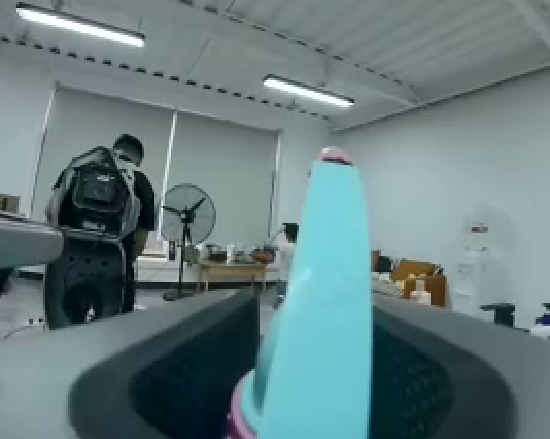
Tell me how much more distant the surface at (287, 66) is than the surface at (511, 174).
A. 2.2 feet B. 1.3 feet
A
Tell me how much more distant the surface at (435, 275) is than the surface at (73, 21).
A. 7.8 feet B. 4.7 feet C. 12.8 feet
B
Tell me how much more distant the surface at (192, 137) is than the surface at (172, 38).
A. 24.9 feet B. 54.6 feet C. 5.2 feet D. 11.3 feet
C
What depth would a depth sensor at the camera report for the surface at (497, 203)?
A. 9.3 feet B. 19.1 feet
A
